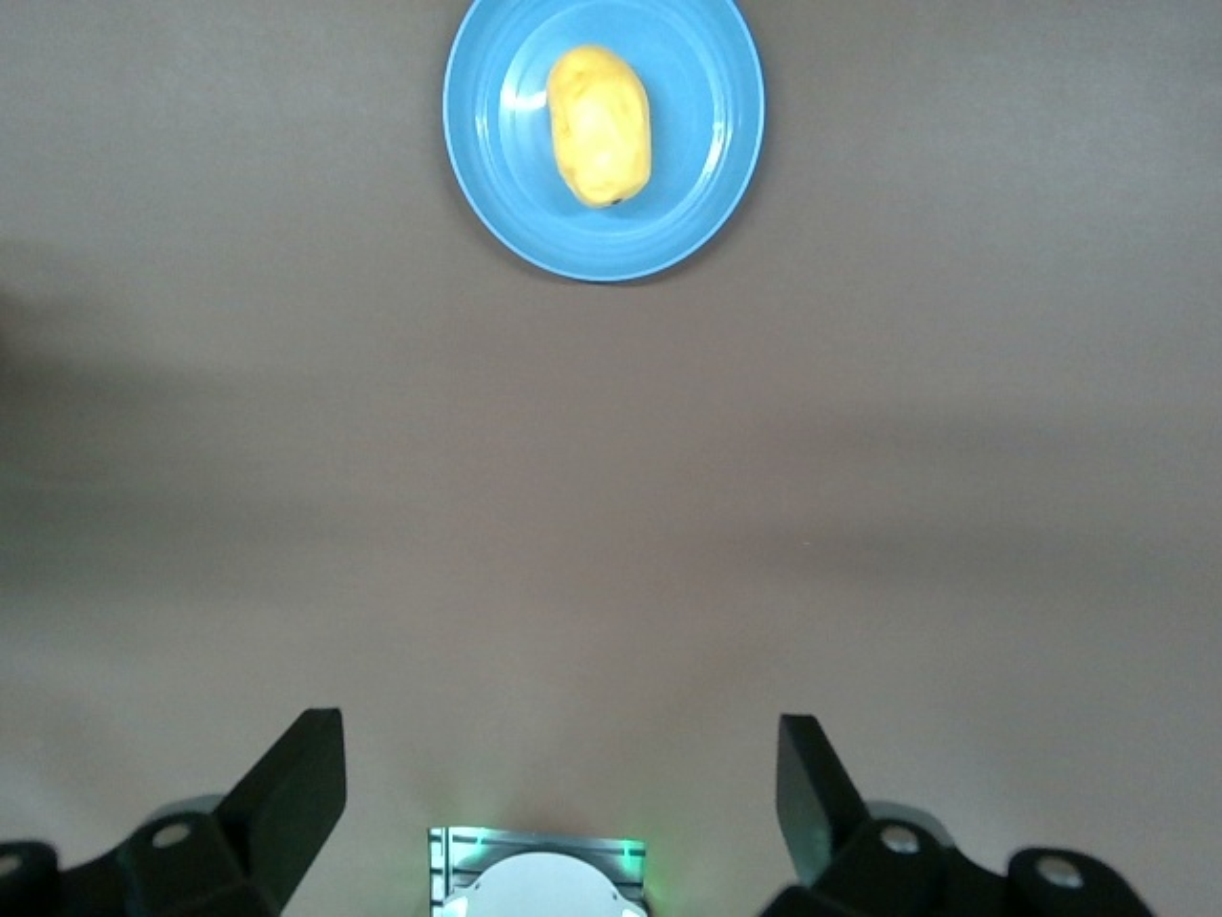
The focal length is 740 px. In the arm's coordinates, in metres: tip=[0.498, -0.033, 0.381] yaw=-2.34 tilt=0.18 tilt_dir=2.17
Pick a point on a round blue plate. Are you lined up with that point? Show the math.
Round blue plate: pixel (690, 48)
Spot straight below the gripper: (614, 392)
Gap right in the picture ≈ 0.050 m
Gap up in the picture ≈ 0.218 m
Picture right, in the arm's axes = (cos(yaw), sin(yaw)) = (cos(-2.34), sin(-2.34)) = (-0.696, -0.718)
Picture up, in the arm's axes = (-sin(yaw), cos(yaw)) = (0.718, -0.696)
Move = gap right × picture right + gap up × picture up = 0.050 × (-0.696, -0.718) + 0.218 × (0.718, -0.696) = (0.122, -0.188) m
Goal = tip + move = (0.498, -0.033) + (0.122, -0.188) = (0.620, -0.221) m
Length of the move = √(0.122² + (-0.188)²) = 0.224 m
Lined up (within 0.02 m)? 0.224 ≥ 0.02, so no
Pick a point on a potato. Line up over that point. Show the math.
Potato: pixel (596, 94)
Spot straight below the gripper: (614, 392)
Gap right in the picture ≈ -0.006 m
Gap up in the picture ≈ 0.186 m
Picture right, in the arm's axes = (cos(yaw), sin(yaw)) = (cos(-2.34), sin(-2.34)) = (-0.696, -0.718)
Picture up, in the arm's axes = (-sin(yaw), cos(yaw)) = (0.718, -0.696)
Move = gap right × picture right + gap up × picture up = -0.006 × (-0.696, -0.718) + 0.186 × (0.718, -0.696) = (0.138, -0.125) m
Goal = tip + move = (0.498, -0.033) + (0.138, -0.125) = (0.636, -0.158) m
Length of the move = √(0.138² + (-0.125)²) = 0.186 m
Lined up before the move (within 0.02 m)? 0.186 ≥ 0.02, so no
